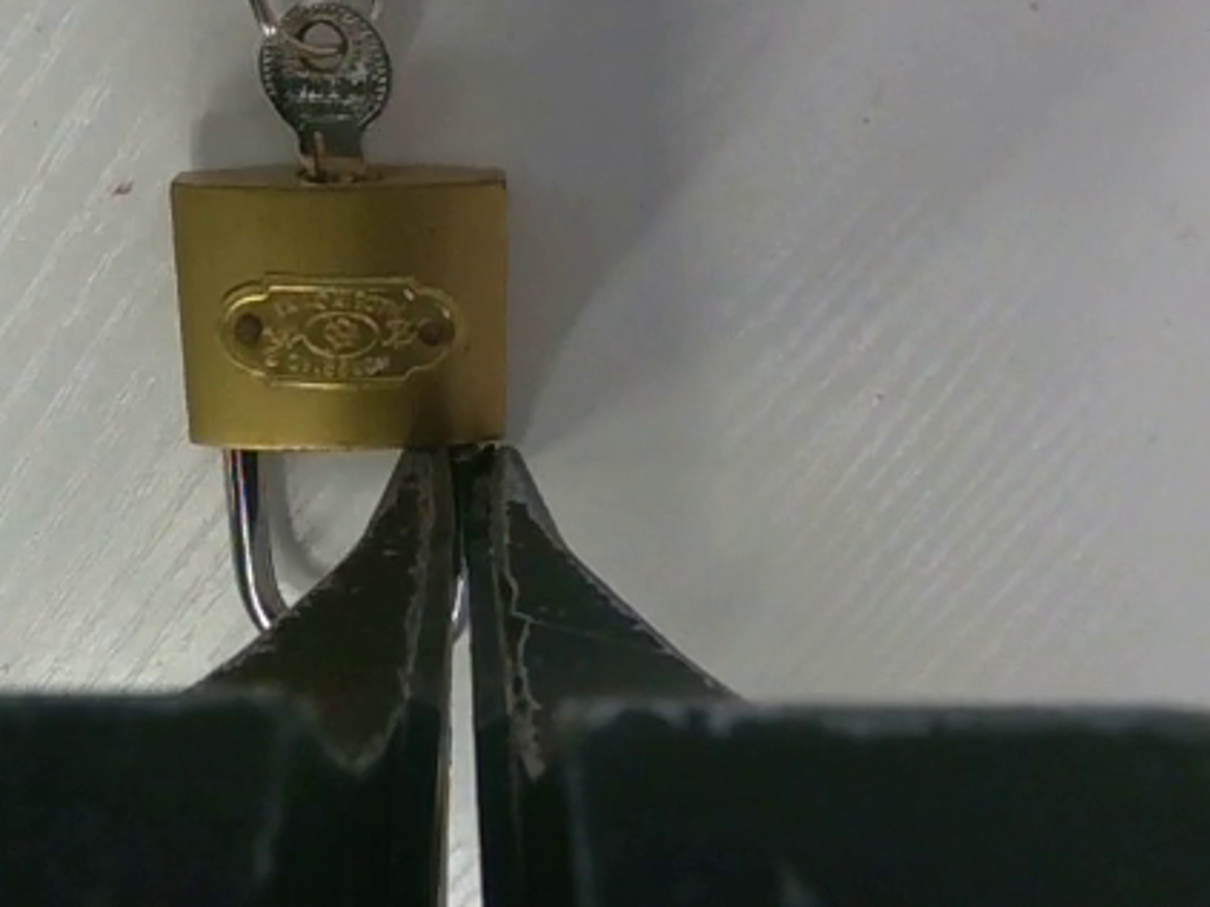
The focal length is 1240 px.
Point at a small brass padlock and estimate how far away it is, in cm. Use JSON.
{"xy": [336, 253], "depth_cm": 12.9}
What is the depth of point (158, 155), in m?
0.142
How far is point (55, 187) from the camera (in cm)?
14.3
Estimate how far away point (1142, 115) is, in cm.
14.2
